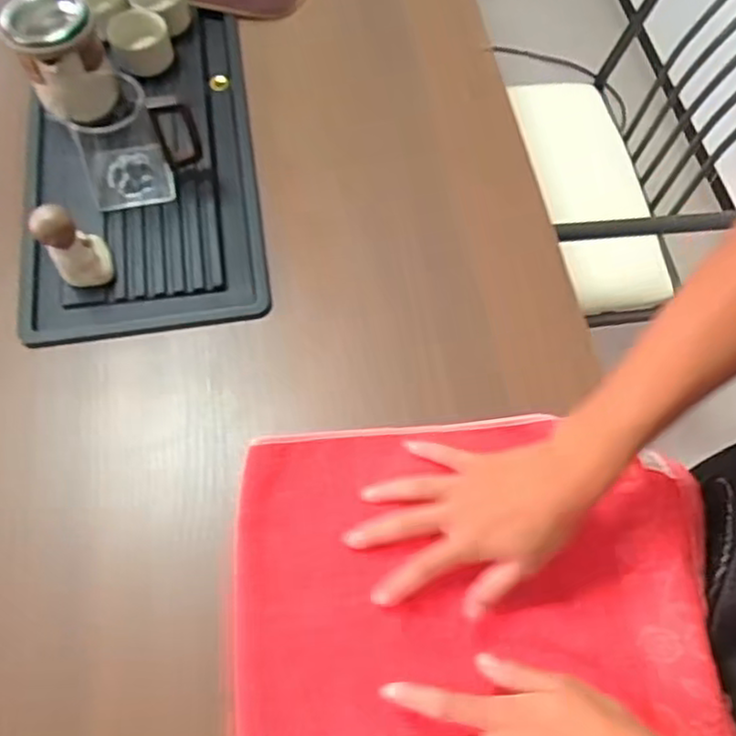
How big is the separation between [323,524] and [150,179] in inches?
15.80

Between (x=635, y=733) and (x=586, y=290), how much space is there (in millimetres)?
697

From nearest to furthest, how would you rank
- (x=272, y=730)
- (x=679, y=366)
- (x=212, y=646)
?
(x=679, y=366)
(x=272, y=730)
(x=212, y=646)

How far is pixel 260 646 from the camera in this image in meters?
0.498

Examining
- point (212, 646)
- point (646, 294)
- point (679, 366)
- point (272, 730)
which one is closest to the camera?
point (679, 366)

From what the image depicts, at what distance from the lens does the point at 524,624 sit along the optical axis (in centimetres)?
49.7

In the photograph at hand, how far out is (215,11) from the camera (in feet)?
2.828

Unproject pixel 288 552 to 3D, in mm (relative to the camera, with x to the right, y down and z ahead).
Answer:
(-61, 142, 529)

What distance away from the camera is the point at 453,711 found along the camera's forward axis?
43.7 centimetres

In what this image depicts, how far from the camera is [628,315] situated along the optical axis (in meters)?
1.007

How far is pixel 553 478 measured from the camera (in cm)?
44.7

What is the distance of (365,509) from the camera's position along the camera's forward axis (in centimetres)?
53.9

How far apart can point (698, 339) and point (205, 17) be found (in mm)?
730

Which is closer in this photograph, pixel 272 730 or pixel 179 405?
pixel 272 730

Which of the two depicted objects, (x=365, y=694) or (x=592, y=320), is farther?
(x=592, y=320)

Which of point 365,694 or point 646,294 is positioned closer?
point 365,694

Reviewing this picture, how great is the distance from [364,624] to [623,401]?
0.812 ft

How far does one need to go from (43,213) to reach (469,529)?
43.9 cm

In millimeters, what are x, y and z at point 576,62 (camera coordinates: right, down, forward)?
(577, -843, 1911)

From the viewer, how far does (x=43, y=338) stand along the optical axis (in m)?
0.628

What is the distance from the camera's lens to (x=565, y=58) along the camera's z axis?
190.3 cm

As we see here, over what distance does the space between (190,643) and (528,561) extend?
280 millimetres

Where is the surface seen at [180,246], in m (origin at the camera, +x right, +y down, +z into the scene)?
(-0.182, -0.118, 0.681)
